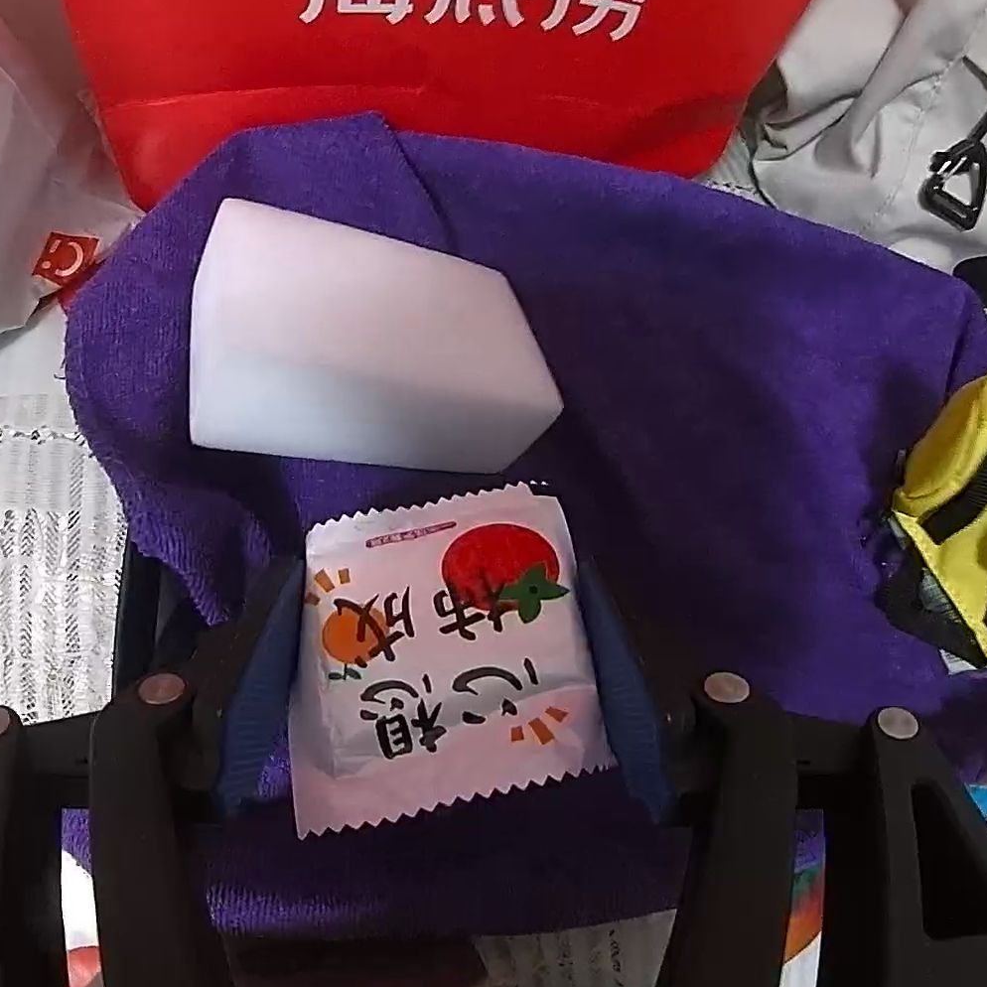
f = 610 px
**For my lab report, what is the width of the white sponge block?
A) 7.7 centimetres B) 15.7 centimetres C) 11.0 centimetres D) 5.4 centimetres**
D) 5.4 centimetres

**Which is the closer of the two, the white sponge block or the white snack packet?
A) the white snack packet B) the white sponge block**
A) the white snack packet

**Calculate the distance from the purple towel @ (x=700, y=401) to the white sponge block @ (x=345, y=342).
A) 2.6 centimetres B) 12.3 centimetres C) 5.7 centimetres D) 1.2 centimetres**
B) 12.3 centimetres

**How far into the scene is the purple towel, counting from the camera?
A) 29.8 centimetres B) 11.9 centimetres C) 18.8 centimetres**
C) 18.8 centimetres

